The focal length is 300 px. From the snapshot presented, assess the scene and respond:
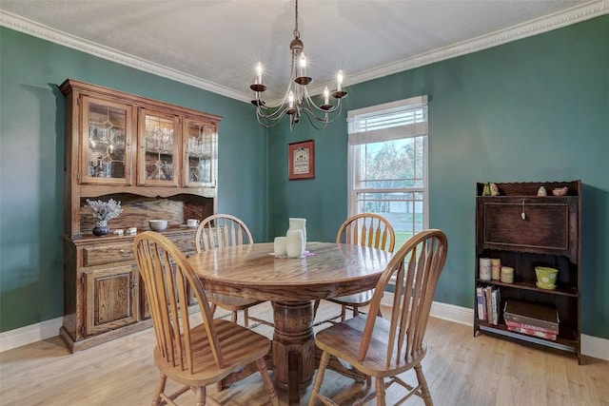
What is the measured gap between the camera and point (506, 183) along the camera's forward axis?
2449 mm

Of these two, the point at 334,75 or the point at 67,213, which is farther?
the point at 334,75

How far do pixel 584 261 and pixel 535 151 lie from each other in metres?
0.88

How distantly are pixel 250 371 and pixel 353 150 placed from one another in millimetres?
2478

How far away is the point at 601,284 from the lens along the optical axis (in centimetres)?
212

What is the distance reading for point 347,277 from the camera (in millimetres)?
1324

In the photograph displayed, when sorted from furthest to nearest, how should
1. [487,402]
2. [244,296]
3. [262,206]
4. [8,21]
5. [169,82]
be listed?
1. [262,206]
2. [169,82]
3. [8,21]
4. [487,402]
5. [244,296]

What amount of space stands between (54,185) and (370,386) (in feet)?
9.45

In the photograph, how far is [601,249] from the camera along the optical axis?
6.92 ft

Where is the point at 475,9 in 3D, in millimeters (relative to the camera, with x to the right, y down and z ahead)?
(1248, -1419, 2162)

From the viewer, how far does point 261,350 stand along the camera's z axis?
1329 millimetres

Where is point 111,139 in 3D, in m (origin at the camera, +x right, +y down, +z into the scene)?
(-1.65, -0.55, 2.54)

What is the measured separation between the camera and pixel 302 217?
12.4 ft

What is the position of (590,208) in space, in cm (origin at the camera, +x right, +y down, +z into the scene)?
(207, 4, 214)

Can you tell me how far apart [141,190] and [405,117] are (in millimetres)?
2655

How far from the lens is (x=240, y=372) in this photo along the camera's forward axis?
5.45ft

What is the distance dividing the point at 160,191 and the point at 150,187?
0.33 feet

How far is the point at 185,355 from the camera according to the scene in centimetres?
131

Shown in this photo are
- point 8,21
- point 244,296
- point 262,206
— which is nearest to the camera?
point 244,296

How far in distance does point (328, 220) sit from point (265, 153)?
1390mm

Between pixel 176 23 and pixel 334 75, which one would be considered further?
pixel 334 75

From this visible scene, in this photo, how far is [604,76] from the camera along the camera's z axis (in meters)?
2.12

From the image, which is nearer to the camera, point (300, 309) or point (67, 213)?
point (300, 309)
